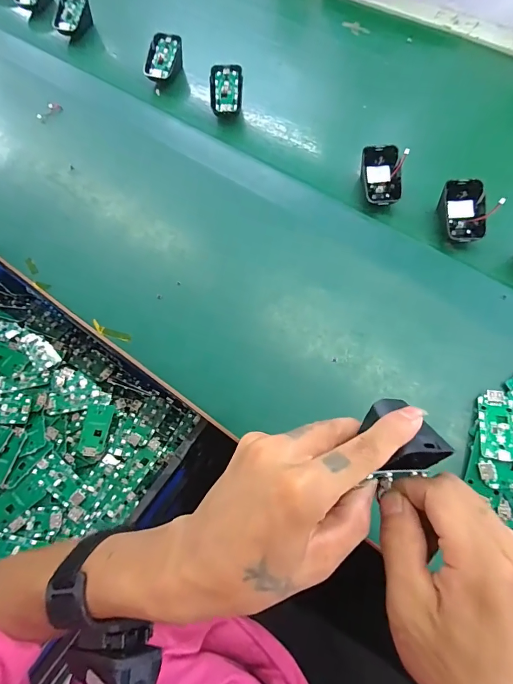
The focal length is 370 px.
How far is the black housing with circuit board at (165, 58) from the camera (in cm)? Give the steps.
Edge pixels: (163, 33), (163, 84)
Actual span ≈ 7.6 cm
Span in the image = 84 - 33 = 51 px
Distance from the camera = focal length · actual span / span in the image = 370 · 7.6 / 51 = 55.1 cm
